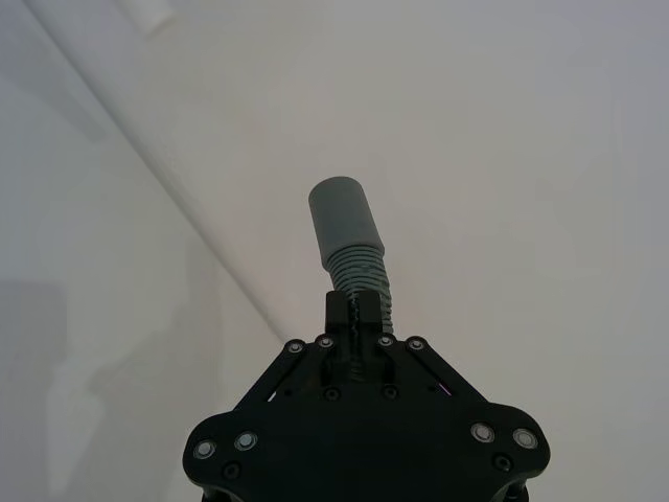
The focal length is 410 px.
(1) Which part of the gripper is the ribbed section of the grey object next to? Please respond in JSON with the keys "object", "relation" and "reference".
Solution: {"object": "ribbed section of the grey object", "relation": "next to", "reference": "gripper fingertips"}
(2) Checking: how far is the wider smooth collar near x=342, y=214 from my camera right now, in cm?
Solution: 17.4
(3) If I'm looking through this camera, how far away is point x=135, y=419, in cm?
Solution: 22.1
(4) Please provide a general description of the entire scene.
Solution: A black two-fingered gripper extends from the bottom edge of the image, with a grey, hose-like object at its fingertips. The object has a ribbed section and a smooth, wider end. The background is pale and largely plain, with a diagonal line and soft shadows on the left.
(5) Depth comparison between point x=569, y=280 and point x=191, y=403: which is farther?
Solution: point x=569, y=280
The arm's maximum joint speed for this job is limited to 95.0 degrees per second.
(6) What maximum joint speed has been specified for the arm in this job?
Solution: The specified maximum joint speed is 95.0 degrees per second.
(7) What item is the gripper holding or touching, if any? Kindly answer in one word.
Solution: Hose
